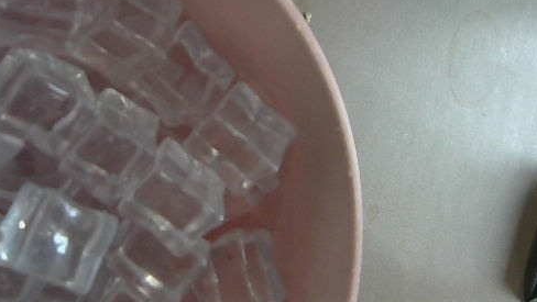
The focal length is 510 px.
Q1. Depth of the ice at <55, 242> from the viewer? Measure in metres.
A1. 0.141

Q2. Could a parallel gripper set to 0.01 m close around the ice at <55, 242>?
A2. No

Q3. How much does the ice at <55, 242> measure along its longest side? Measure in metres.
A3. 0.031

